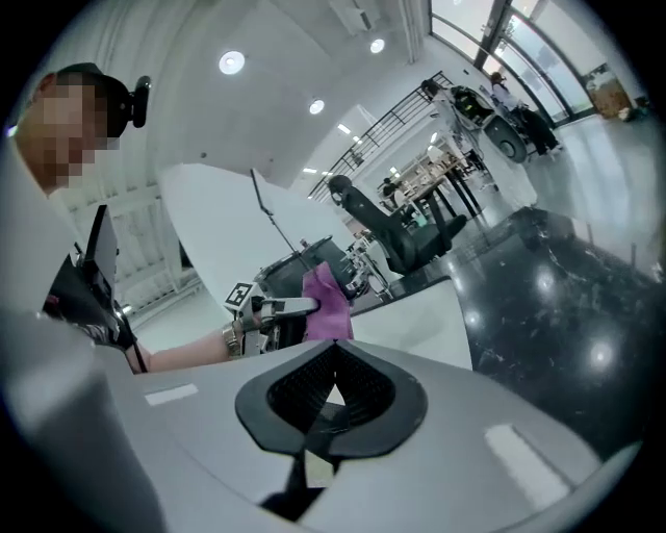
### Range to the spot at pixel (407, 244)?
877 mm or so.

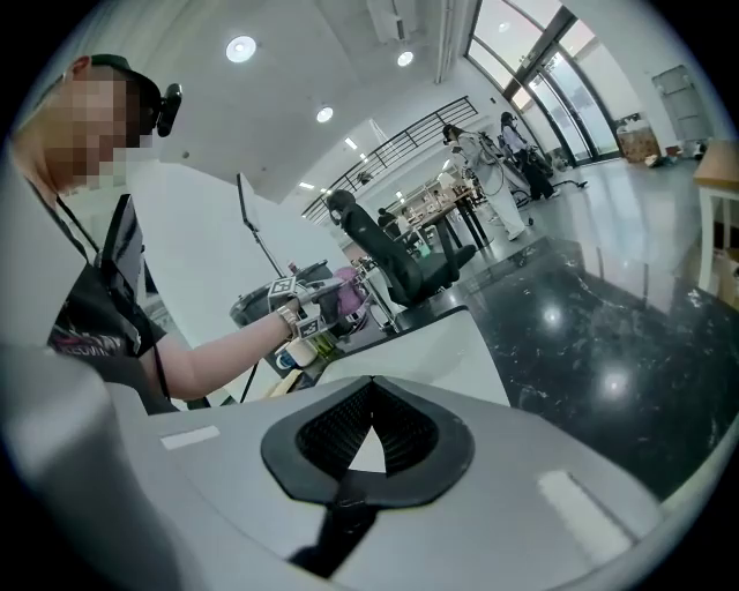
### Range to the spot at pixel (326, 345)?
565 mm or so.

